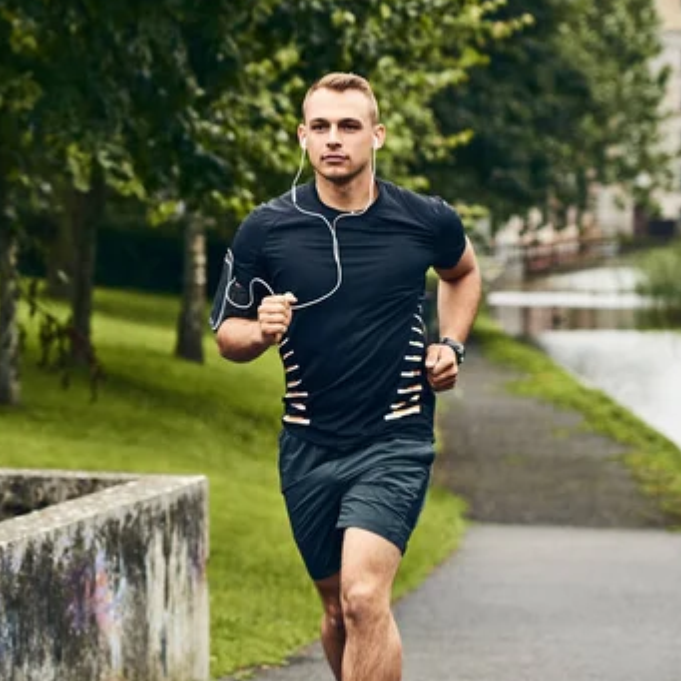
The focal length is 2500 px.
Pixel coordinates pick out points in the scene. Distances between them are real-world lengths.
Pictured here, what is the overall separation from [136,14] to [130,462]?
657cm

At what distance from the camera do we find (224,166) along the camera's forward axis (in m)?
16.4

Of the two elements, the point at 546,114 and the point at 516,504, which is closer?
the point at 516,504

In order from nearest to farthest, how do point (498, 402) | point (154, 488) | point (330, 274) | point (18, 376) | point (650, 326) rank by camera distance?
point (330, 274) → point (154, 488) → point (18, 376) → point (498, 402) → point (650, 326)

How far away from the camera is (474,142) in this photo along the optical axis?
42178 mm

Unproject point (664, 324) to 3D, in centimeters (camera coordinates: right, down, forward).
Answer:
(751, -37, 5818)

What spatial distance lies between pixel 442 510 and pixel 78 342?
6.88 metres

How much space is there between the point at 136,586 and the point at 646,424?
21.8 metres

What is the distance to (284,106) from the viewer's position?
17.3m

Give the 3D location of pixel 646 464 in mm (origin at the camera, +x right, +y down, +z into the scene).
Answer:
(2996, 1214, 24523)

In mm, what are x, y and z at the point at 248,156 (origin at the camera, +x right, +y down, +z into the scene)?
(-645, -1289, 17634)

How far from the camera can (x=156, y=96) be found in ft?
52.3

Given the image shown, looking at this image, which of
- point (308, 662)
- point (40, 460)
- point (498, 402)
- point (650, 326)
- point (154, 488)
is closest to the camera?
point (154, 488)

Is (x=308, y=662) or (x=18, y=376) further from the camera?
(x=18, y=376)

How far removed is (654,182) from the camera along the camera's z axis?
61.3 m

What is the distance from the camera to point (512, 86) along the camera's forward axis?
42.6 m

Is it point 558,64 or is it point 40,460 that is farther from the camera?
point 558,64

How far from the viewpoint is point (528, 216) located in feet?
153

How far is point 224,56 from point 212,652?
18.3ft

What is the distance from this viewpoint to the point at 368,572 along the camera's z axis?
6156 millimetres

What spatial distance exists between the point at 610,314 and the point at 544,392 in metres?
31.4

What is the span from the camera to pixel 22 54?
1535 centimetres

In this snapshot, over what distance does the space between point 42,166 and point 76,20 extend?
545 cm
